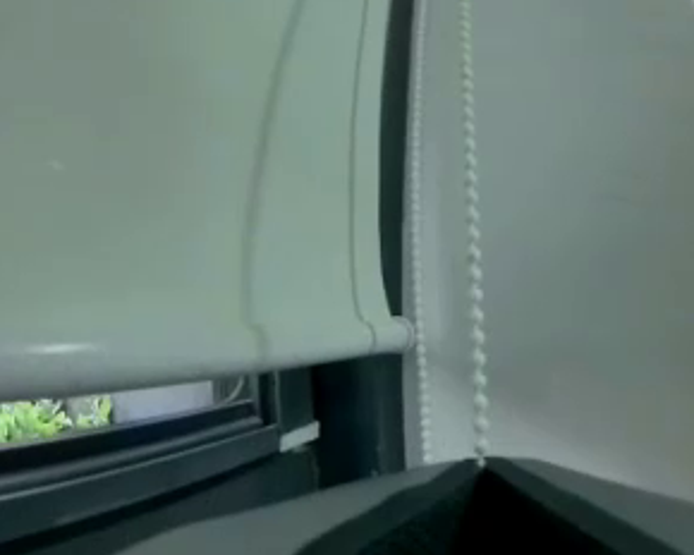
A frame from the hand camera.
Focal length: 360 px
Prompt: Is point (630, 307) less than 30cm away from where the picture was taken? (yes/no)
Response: yes

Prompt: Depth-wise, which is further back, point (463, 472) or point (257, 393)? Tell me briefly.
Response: That would be point (257, 393).

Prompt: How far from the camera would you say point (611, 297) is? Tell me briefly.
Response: I'd estimate 17.1cm.

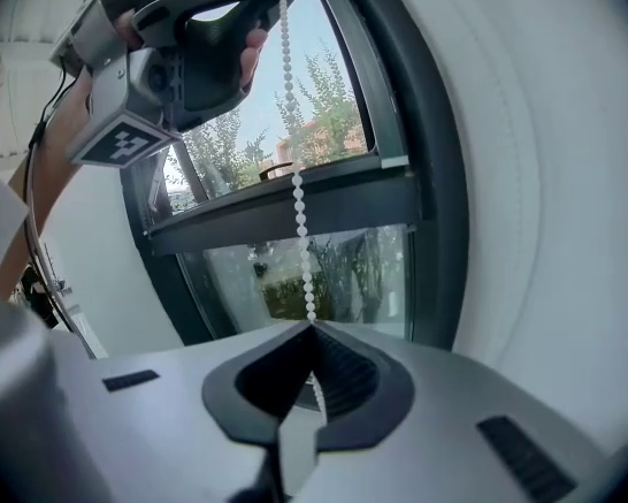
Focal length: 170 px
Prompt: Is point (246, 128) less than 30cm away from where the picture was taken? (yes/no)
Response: no

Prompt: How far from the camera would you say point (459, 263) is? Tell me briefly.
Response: I'd estimate 15.8cm.

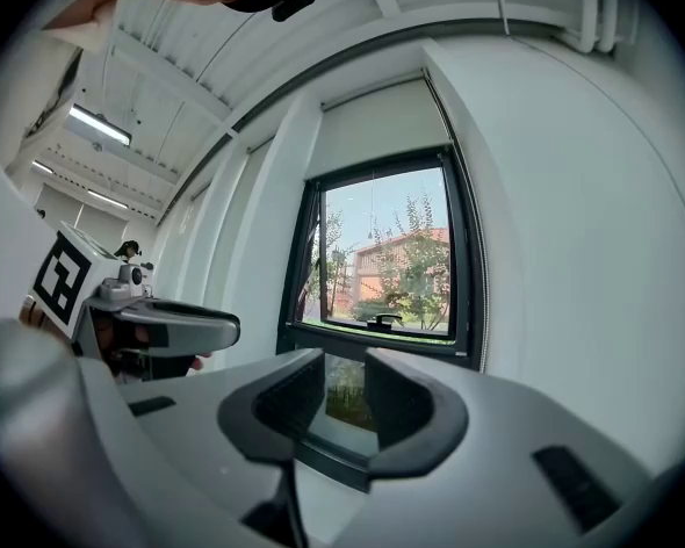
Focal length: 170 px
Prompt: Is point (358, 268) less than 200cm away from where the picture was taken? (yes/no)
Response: yes

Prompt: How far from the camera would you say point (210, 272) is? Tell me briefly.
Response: I'd estimate 118.8cm.

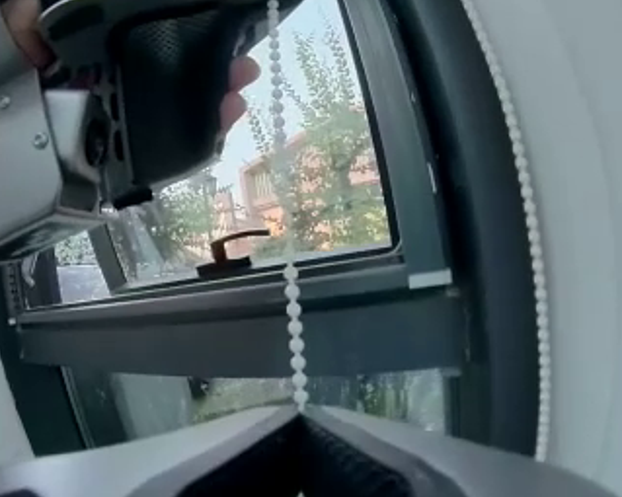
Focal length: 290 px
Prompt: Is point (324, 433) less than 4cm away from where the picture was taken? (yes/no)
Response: no

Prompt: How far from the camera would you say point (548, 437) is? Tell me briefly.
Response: I'd estimate 14.2cm.

